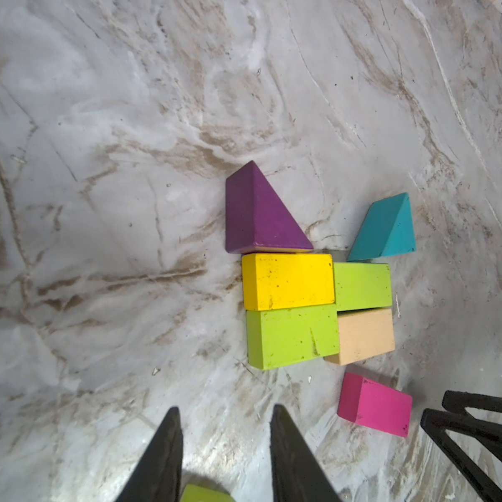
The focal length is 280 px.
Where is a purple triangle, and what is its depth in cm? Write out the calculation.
Pixel: (257, 218)
Endpoints: (225, 245), (283, 204)
Apparent size = √((283 - 225)² + (245 - 204)²) = 71 px
Physical size ≈ 3.8 cm
Distance = focal length · physical size / apparent size = 280 · 3.8 / 71 = 15.0 cm
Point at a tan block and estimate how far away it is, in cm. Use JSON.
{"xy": [365, 334], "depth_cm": 19.3}
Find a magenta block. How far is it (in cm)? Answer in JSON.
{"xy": [374, 404], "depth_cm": 19.1}
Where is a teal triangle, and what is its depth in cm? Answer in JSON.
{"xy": [385, 229], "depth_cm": 19.9}
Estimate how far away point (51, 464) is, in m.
0.116
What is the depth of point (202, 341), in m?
0.151
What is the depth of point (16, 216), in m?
0.117
